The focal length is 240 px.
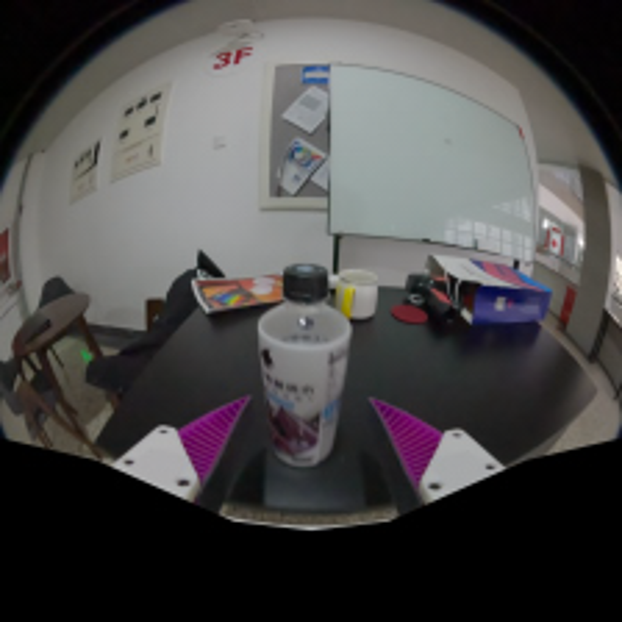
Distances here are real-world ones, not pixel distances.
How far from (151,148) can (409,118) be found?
1577 mm

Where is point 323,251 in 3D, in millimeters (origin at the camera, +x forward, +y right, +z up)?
(1380, 70, 341)

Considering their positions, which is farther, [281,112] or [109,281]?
[109,281]

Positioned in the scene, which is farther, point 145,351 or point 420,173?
point 420,173

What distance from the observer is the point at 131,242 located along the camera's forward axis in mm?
1361

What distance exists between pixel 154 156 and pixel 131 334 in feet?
4.660

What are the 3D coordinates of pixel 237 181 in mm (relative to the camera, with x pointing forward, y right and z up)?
(1228, -431, 748)

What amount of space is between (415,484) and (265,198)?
4.612 feet

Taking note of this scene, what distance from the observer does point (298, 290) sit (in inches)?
5.96

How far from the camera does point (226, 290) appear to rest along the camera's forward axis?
622 millimetres

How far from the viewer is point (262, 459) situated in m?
0.212

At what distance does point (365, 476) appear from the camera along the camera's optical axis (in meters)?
0.196

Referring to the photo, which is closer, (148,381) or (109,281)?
(148,381)

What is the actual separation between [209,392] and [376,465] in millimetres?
227

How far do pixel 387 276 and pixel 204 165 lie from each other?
131.9 cm

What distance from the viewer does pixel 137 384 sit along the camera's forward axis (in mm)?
284

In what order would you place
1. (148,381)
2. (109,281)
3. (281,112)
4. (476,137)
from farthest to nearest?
(109,281), (281,112), (476,137), (148,381)

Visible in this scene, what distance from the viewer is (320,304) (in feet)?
0.526

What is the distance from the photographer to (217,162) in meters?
1.169

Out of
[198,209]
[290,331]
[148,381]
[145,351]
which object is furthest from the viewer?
[198,209]

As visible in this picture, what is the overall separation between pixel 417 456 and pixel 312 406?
0.094 metres

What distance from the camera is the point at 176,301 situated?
0.716m

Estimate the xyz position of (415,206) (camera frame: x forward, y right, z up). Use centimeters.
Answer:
(86.6, 42.4, 42.3)
